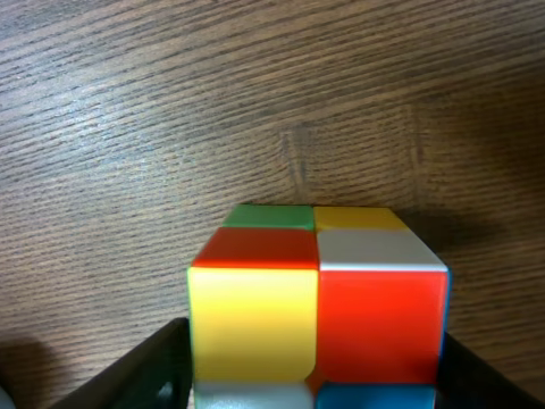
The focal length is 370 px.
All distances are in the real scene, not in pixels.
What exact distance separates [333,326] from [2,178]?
117 mm

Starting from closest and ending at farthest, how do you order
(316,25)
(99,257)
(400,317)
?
1. (400,317)
2. (316,25)
3. (99,257)

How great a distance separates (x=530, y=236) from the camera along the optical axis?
0.113 m

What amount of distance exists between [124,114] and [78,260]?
0.053m

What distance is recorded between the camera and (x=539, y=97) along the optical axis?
4.06 inches

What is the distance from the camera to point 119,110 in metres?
0.118

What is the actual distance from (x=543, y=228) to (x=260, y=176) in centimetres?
9.3

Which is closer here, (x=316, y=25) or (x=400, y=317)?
(x=400, y=317)

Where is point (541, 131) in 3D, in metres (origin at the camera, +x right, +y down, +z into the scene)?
(0.082, -0.023, 0.105)

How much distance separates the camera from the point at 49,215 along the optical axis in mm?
128

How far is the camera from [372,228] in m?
0.094

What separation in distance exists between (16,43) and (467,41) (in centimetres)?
13.3

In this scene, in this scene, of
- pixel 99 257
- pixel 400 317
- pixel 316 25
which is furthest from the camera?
pixel 99 257

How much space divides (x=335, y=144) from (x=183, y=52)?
0.053 metres

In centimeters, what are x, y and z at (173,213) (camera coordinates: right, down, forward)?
(-3.2, 0.3, 12.3)

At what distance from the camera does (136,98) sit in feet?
0.381

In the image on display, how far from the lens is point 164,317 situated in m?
0.132

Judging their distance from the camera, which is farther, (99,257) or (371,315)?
(99,257)

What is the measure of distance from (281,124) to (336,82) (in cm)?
2.1

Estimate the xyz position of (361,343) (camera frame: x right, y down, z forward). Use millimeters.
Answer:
(18, 28, 73)

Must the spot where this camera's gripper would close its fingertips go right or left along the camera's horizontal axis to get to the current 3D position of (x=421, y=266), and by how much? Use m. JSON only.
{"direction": "right", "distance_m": 0.022}

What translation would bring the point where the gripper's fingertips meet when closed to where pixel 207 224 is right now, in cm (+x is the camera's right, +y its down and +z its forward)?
(-2.9, -2.7, 2.8)

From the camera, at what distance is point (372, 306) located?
0.235ft

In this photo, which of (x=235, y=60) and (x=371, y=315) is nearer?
(x=371, y=315)

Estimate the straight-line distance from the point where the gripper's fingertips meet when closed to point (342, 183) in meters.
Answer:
0.048

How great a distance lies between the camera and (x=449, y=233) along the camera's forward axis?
11.5cm

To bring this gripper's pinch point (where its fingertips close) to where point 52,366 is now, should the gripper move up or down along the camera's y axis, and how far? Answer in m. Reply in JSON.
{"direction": "down", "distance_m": 0.025}
